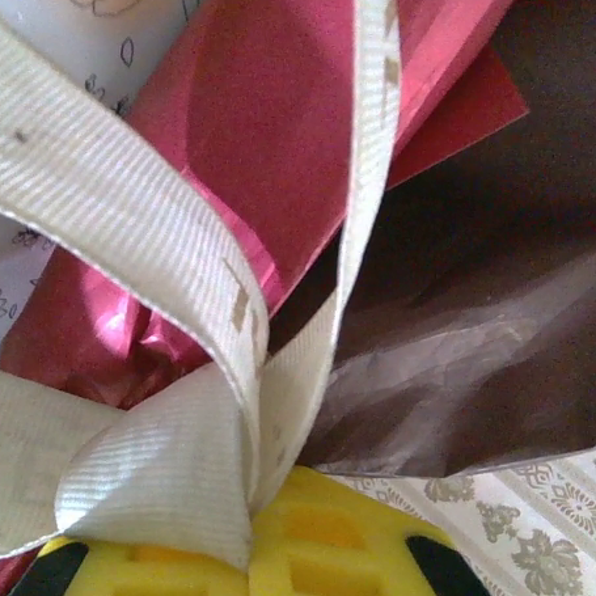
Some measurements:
Seen from the wrist camera, is moving the ribbon at x=142, y=242 toward the paper at x=271, y=98 a move to the right or to the left?
right
Please state whether the paper at x=271, y=98 is down or up from the ribbon at x=142, y=242 in the image frame.
up
